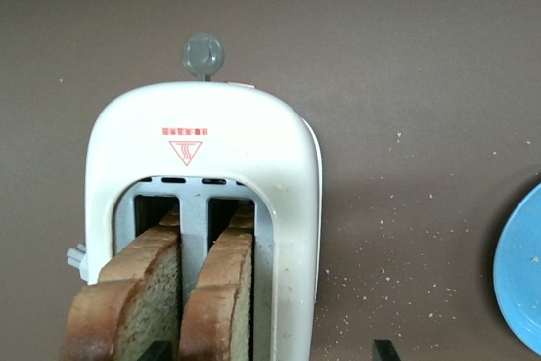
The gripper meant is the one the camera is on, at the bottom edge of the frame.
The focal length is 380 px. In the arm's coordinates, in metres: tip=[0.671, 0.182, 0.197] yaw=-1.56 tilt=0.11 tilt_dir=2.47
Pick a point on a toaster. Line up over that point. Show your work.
Toaster: at (214, 146)
Where the gripper would land: (283, 309)
Error right in the picture ≈ -0.033 m
Error up in the picture ≈ 0.088 m
Picture right, in the arm's axes = (cos(yaw), sin(yaw)) = (cos(-1.56), sin(-1.56)) = (0.011, -1.000)
Picture up, in the arm's axes = (-sin(yaw), cos(yaw)) = (1.000, 0.011)
Move = error right * picture right + error up * picture up = -0.033 * (0.011, -1.000) + 0.088 * (1.000, 0.011) = (0.088, 0.034) m
Target = tip + move = (0.671, 0.182) + (0.088, 0.034) = (0.759, 0.216) m
Distance to move = sqrt(0.088^2 + 0.034^2) = 0.094 m
Lined up already (within 0.02 m)? 0.094 >= 0.02, so no
